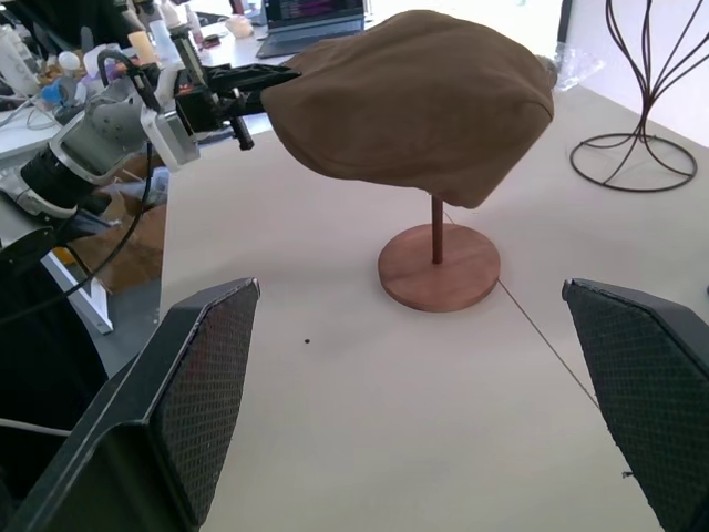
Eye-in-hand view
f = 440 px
What's the camera depth reading for the spot at pixel (617,333)? Tell me briefly. -> The spot at pixel (617,333) is at a depth of 8.3 cm.
What's the camera depth reading for the spot at pixel (222,427)? Tell me briefly. -> The spot at pixel (222,427) is at a depth of 7.8 cm.
What's the camera depth reading for the spot at pixel (450,154)? Tell me briefly. -> The spot at pixel (450,154) is at a depth of 35.3 cm.
What's the camera depth reading for the spot at pixel (646,438)? Tell me briefly. -> The spot at pixel (646,438) is at a depth of 7.5 cm.
What's the camera depth reading for the spot at pixel (163,331)? Tell me briefly. -> The spot at pixel (163,331) is at a depth of 7.1 cm.
What's the camera depth reading for the spot at pixel (99,177)? Tell me briefly. -> The spot at pixel (99,177) is at a depth of 41.0 cm.
how far away is the spot at pixel (646,438) from the spot at pixel (222,427)
Tell me briefly. -> Going straight from the spot at pixel (222,427) to the spot at pixel (646,438) covers 7.4 cm.
Is the spot at pixel (627,442) more than 3 cm from where the picture was taken? -> Yes
